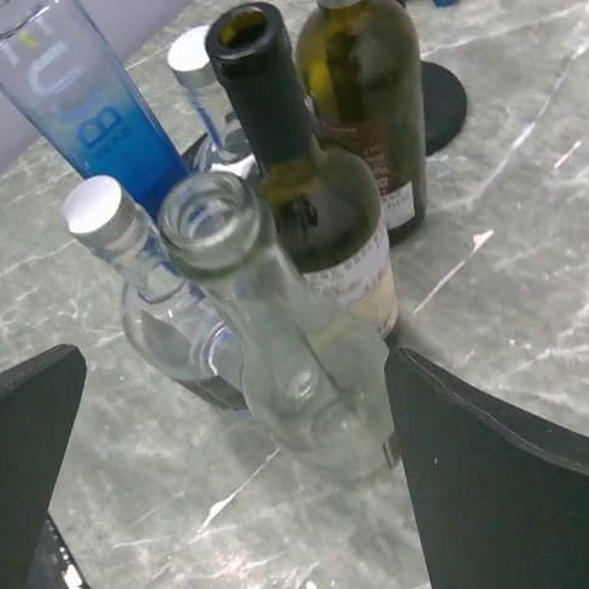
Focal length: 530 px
Prompt: Which half of the photo would you search to find the bottle at (37, 46), right or left?
Response: left

Prompt: Going from the top of the image toward the bottom, which do you get to later: the silver cap at (98, 209) or the bottle at (37, 46)?
Response: the silver cap

Prompt: A caption banner slides in from one edge of the photo. From which edge, bottom or top, must it come to cover the silver cap at (98, 209) before the bottle at (37, 46)?
Response: bottom

